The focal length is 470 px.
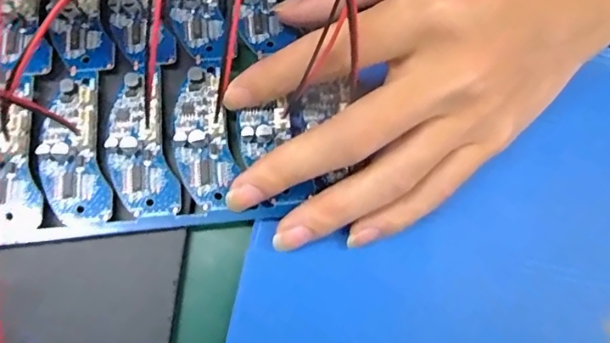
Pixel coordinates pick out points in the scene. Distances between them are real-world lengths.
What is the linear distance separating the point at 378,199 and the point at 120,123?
0.348 ft

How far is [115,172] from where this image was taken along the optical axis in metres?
0.185

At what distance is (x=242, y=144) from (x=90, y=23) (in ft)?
0.288

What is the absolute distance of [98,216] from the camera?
0.590ft

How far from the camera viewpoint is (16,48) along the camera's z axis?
197 mm

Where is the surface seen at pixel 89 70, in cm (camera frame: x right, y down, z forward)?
(-9.1, -4.3, 19.7)

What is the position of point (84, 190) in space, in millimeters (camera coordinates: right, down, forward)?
(-86, 7, 182)

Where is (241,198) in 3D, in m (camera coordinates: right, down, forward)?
(-0.024, 0.010, 0.176)

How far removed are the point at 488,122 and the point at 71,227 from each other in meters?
0.160

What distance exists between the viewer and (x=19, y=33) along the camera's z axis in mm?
198

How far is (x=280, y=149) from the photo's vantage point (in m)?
0.171

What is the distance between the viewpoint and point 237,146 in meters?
0.190

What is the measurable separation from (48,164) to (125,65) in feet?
0.174

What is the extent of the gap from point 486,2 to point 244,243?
12.3cm

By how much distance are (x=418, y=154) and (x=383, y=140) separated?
14 millimetres

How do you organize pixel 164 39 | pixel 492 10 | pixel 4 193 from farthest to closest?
1. pixel 164 39
2. pixel 4 193
3. pixel 492 10

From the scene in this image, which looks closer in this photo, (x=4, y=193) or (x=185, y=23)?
(x=4, y=193)

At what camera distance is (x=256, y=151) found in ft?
0.620

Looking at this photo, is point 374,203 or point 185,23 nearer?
point 374,203

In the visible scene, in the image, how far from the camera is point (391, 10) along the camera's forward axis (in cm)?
15.5

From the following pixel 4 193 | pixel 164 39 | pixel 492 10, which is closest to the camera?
pixel 492 10

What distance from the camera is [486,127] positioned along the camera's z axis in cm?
17.4
